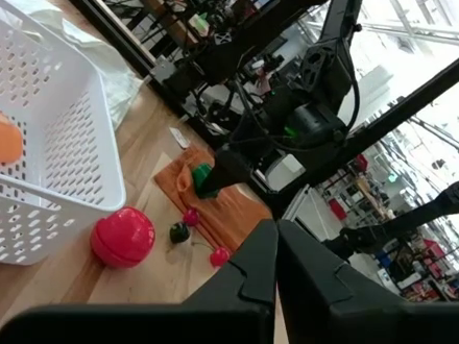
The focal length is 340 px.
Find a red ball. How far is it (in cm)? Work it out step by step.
Location: (124, 232)
Opposite edges: (101, 259), (144, 216)
Apparent span = sqrt((144 - 101)^2 + (259 - 216)^2) = 61 px
True span ≈ 5.2 cm
Depth = focal length * true span / apparent span = 340 * 5.2 / 61 = 29.0 cm
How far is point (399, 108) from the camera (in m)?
0.726
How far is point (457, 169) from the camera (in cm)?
400.3
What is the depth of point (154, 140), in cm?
55.9
